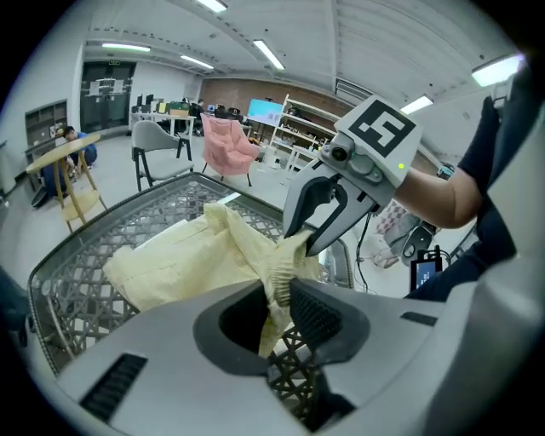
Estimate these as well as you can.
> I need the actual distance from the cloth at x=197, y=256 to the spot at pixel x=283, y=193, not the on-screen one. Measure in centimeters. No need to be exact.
Somewhere around 206 centimeters.
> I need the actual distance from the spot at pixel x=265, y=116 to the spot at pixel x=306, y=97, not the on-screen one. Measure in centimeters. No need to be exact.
Somewhere around 141 centimeters.
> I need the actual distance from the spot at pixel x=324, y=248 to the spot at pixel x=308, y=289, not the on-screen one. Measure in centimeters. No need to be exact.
Somewhere around 7 centimeters.
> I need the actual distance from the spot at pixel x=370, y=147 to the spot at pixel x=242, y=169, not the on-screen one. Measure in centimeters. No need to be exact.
Somewhere around 169 centimeters.
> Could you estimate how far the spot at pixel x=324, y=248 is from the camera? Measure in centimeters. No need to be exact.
14 centimeters or so.
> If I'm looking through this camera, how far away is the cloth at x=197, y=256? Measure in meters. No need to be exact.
Maybe 0.18 meters.
